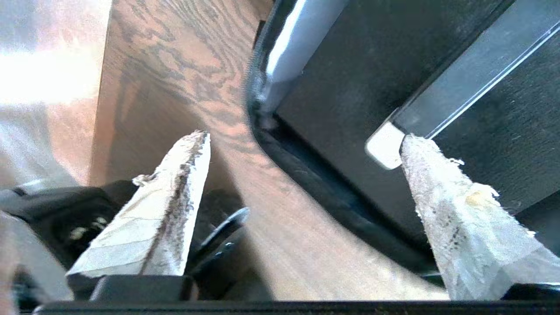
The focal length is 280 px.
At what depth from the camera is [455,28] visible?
24.4 centimetres

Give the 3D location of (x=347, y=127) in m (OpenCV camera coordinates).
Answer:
(0.076, -0.036, 0.326)

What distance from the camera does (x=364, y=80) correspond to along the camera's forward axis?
0.299 meters

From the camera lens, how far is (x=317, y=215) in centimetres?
38.9

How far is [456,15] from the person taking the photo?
0.241 m

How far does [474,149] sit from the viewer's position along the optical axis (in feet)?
0.886

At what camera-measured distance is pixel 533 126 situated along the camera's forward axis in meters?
0.242

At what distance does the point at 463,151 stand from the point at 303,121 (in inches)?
6.76

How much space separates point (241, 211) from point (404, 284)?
243 mm

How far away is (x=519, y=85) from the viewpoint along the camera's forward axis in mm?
236

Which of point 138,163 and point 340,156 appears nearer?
point 340,156

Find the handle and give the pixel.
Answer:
[477, 81]

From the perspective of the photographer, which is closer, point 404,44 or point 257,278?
point 404,44

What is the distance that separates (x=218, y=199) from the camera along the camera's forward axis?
45.7 centimetres

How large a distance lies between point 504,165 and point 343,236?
19.7cm

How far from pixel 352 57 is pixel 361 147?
0.099 meters

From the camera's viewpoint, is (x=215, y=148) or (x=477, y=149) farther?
(x=215, y=148)

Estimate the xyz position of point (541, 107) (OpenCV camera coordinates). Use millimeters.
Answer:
(217, -43, 234)
